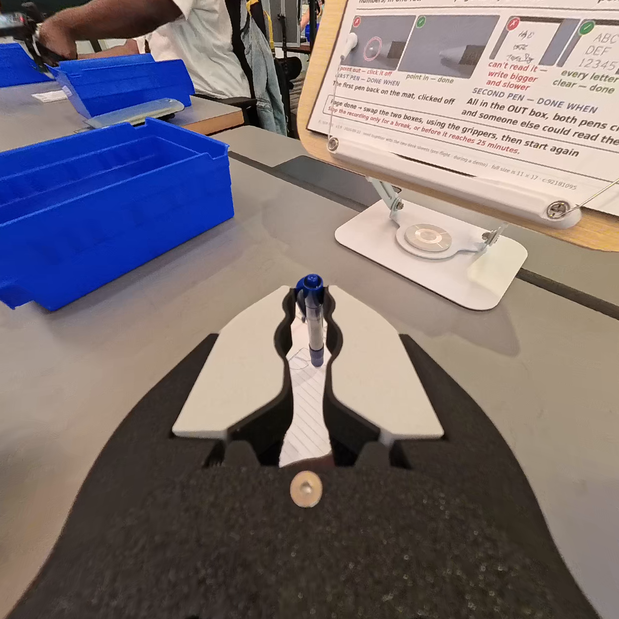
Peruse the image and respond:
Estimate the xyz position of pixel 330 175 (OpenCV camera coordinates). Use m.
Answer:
(0.041, -0.265, 0.515)

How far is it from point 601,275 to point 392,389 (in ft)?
1.393

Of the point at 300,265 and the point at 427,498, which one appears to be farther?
the point at 300,265

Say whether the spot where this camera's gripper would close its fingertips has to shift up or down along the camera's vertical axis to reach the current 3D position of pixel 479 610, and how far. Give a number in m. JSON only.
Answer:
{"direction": "down", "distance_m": 0.053}

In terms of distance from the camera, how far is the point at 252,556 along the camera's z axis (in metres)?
0.041

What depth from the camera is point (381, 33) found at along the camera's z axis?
0.229 m

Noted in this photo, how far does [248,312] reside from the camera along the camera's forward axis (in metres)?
0.105

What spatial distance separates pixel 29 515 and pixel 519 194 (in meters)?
0.403

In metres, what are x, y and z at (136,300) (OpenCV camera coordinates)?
(-0.203, -0.010, 0.305)

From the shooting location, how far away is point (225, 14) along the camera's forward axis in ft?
3.116

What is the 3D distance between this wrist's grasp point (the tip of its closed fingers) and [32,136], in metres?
0.907

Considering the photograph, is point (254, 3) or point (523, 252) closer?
point (523, 252)

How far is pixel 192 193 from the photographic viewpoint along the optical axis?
34.3 centimetres

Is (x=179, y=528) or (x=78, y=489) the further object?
(x=78, y=489)

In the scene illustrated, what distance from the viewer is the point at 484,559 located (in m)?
0.041

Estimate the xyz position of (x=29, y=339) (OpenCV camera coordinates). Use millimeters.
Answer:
(-291, 31, 270)

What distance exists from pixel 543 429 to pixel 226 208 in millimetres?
446

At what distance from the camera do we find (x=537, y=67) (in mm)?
178

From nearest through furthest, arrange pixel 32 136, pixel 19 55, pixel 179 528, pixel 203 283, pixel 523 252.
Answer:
pixel 179 528 → pixel 203 283 → pixel 523 252 → pixel 32 136 → pixel 19 55

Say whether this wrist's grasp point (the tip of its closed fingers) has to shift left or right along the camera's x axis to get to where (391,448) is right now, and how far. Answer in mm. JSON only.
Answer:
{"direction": "right", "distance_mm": 20}

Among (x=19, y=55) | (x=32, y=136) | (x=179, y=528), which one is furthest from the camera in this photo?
(x=19, y=55)

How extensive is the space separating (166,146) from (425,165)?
42.9cm

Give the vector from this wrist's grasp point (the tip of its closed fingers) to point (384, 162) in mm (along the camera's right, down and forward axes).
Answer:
(67, -120, 86)

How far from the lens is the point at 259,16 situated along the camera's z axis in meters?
1.022

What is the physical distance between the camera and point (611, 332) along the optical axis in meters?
0.267

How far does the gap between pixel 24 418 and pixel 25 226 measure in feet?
0.552

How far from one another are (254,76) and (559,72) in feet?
4.263
